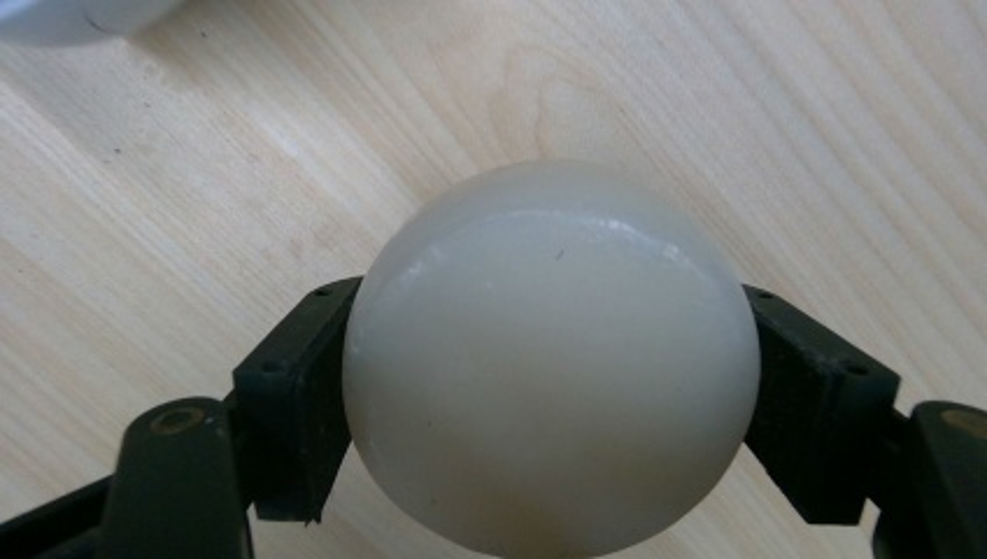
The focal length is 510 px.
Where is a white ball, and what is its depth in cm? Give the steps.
Position in the image: (552, 366)
Opposite edges: (345, 359), (757, 359)
Size in pixels = 757 − 345 = 412 px
Actual size ≈ 6.2 cm
Distance = focal length × actual size ÷ size in pixels = 510 × 6.2 ÷ 412 = 7.7 cm
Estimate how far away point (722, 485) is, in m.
0.180
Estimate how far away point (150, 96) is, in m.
0.146
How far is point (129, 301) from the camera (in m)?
0.160
